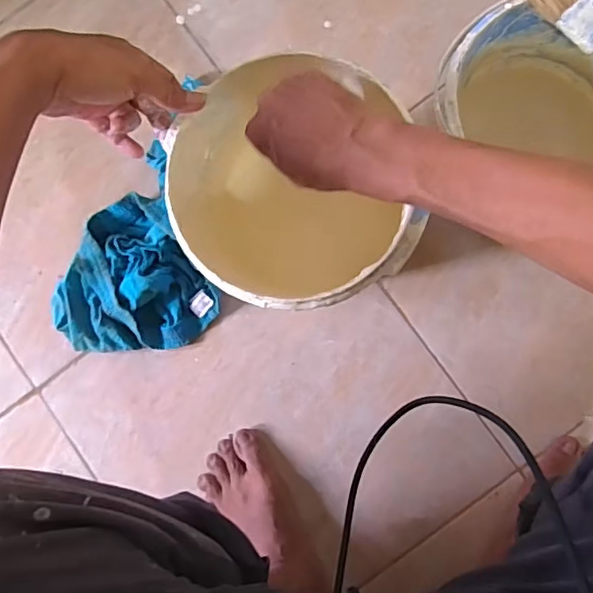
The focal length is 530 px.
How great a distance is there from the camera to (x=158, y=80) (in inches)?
15.87

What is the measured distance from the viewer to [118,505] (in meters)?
0.341

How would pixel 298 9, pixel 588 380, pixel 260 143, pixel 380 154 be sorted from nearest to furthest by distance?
1. pixel 380 154
2. pixel 260 143
3. pixel 588 380
4. pixel 298 9

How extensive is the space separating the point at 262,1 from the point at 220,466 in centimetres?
53.6

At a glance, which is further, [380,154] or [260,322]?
[260,322]

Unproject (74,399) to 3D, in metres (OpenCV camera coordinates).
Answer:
(-0.246, 0.114, 0.647)

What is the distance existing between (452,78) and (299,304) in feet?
0.727

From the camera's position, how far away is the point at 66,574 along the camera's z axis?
0.288 m

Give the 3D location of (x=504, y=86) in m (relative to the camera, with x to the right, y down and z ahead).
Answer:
(0.224, -0.225, 0.537)

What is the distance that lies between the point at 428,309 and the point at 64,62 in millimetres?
409

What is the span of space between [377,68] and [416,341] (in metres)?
0.316

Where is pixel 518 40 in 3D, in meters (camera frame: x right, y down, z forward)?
(0.210, -0.241, 0.467)

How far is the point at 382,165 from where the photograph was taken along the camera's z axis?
13.07 inches

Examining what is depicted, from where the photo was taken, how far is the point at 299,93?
0.364 m

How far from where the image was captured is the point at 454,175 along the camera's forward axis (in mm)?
305

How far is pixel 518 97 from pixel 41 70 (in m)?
0.445

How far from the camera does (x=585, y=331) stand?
0.552m

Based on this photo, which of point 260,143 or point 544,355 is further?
point 544,355

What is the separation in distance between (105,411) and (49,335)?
4.28 inches

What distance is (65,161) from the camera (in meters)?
0.658

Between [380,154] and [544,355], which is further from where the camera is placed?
[544,355]

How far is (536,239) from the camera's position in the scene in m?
0.277

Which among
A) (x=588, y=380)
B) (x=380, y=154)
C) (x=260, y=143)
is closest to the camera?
(x=380, y=154)
